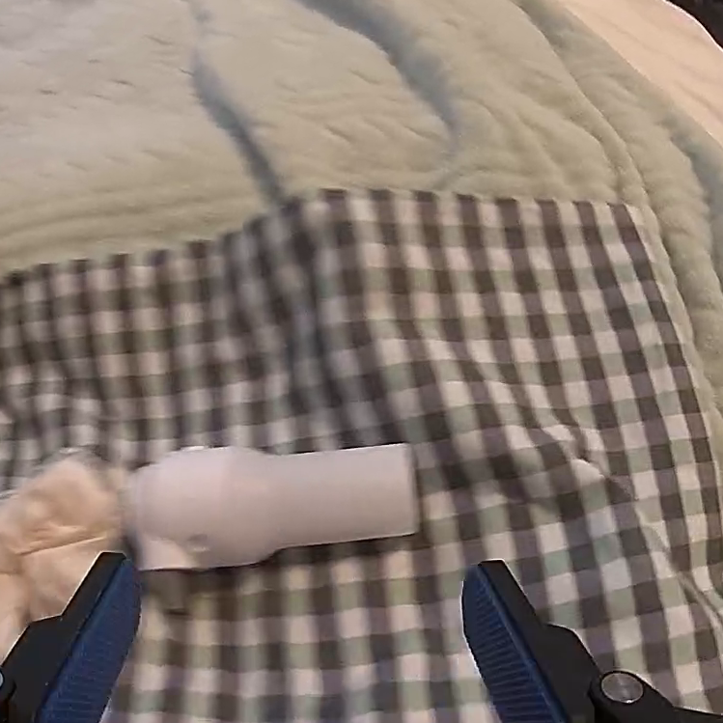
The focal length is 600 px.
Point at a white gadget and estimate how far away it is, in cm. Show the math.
Location: (276, 507)
Endpoints: (125, 511), (418, 503)
Size in pixels = sqrt((418 - 125)^2 + (511 - 503)^2) = 293 px
Actual size: about 9.9 cm
Depth = focal length * actual size / size in pixels = 600 * 9.9 / 293 = 20.3 cm
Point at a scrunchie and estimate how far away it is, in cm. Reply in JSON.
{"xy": [25, 555], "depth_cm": 19.5}
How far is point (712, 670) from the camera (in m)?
0.14
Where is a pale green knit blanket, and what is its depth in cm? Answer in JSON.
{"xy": [151, 92], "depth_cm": 33.3}
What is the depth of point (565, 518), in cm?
18.8
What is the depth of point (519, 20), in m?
0.33
